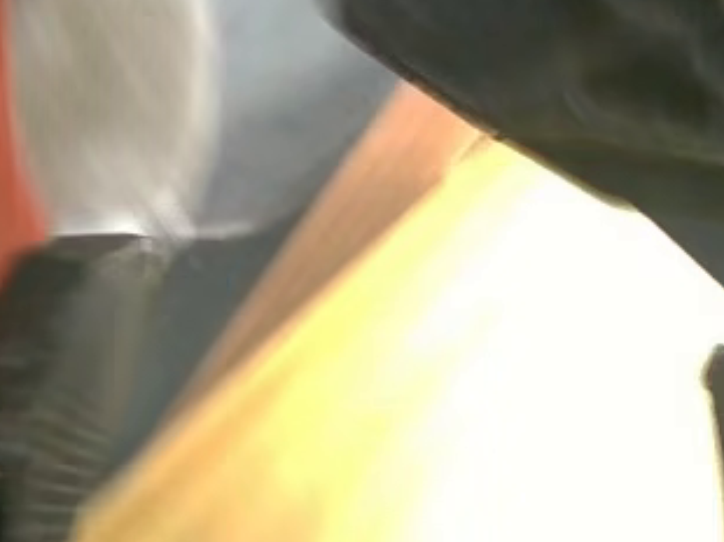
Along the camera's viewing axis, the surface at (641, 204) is 9 centimetres out.
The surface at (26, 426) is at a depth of 6 centimetres.
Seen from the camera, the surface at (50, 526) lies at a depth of 7 centimetres.
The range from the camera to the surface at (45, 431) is 7 centimetres.
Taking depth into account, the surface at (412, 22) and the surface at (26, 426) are 5 centimetres apart.
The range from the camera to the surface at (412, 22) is 9 centimetres.
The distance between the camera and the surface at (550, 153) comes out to 8 centimetres.
